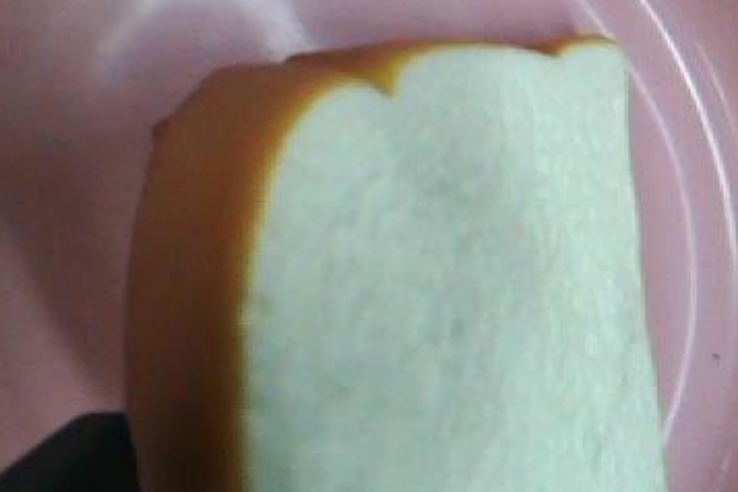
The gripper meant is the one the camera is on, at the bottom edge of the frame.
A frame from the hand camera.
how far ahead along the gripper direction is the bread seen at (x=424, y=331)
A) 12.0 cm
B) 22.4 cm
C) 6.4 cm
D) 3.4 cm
D)
